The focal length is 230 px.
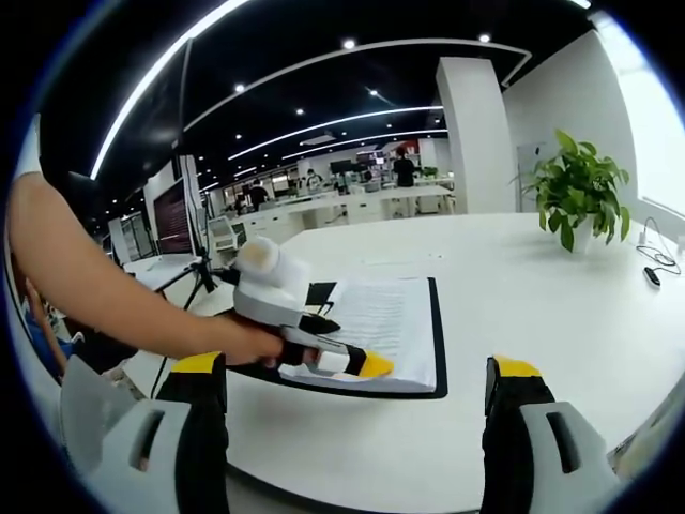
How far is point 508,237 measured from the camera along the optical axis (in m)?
0.663

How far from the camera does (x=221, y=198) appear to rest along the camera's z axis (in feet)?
17.541

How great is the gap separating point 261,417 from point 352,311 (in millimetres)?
247

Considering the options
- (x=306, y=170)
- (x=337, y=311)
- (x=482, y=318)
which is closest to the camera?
(x=482, y=318)

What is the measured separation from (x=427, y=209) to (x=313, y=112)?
333.4 centimetres

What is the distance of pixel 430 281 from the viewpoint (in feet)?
1.587

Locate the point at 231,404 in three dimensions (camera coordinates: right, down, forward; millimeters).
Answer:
(-169, 199, 240)

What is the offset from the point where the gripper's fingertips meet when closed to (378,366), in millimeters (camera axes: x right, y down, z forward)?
(24, 48, 96)

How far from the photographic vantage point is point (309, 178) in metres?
5.706

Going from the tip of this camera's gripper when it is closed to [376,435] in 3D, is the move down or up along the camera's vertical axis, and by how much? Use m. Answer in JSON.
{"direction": "down", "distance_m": 0.121}

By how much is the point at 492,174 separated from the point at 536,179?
2185 mm

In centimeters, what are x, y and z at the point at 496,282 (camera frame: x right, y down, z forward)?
(31.6, 4.1, 42.2)

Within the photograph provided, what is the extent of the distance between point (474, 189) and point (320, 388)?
281.8 cm

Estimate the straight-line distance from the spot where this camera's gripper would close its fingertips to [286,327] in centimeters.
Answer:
9.8

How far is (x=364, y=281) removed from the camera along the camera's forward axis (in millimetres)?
524

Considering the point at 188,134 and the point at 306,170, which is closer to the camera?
the point at 188,134

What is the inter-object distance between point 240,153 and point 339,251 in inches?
234.73

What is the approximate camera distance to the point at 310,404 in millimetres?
241

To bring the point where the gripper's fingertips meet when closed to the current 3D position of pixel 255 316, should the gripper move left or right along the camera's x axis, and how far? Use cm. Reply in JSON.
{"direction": "left", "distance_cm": 9.0}

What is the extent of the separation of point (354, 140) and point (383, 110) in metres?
1.460

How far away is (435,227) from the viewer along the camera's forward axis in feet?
2.999

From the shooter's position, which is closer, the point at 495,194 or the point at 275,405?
the point at 275,405

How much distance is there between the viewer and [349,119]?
4548mm

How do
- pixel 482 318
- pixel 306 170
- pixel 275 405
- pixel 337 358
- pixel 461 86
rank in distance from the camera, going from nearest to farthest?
pixel 337 358, pixel 275 405, pixel 482 318, pixel 461 86, pixel 306 170

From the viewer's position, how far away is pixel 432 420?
0.627 ft

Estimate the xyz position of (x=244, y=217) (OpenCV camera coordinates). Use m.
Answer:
(-1.559, -0.661, 2.989)

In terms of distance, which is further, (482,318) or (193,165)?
(193,165)
